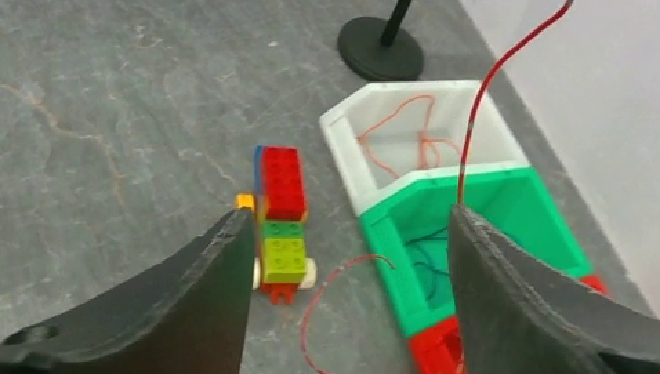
> If I'm looking through this camera, how far away is pixel [445, 14]? Answer in cm.
86 centimetres
> Which lies at a shorter distance from the camera: pixel [93, 33] or pixel [457, 31]?
pixel [93, 33]
> Looking at this photo, is pixel [365, 4] farther from the camera than pixel [220, 365]? Answer yes or no.
yes
> From the camera, how far is pixel [343, 140]? Answer in cm.
60 centimetres
